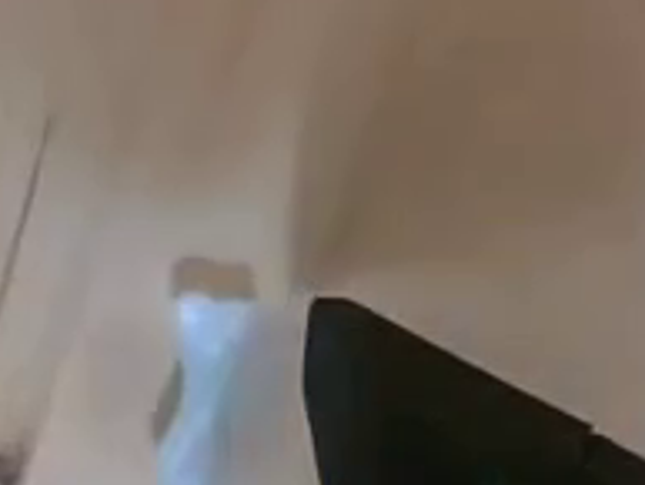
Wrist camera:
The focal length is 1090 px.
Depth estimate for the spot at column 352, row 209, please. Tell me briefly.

From the lens, the spot at column 352, row 209 is about 11.6 centimetres away.

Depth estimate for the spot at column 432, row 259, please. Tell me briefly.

From the lens, the spot at column 432, row 259 is about 12.0 centimetres away.

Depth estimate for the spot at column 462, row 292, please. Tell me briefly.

From the lens, the spot at column 462, row 292 is about 12.2 centimetres away.

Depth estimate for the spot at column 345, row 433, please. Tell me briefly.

From the lens, the spot at column 345, row 433 is about 9.6 centimetres away.

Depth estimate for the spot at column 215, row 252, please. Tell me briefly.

From the lens, the spot at column 215, row 252 is about 11.6 centimetres away.

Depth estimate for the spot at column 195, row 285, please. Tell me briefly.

From the lens, the spot at column 195, row 285 is about 11.7 centimetres away.

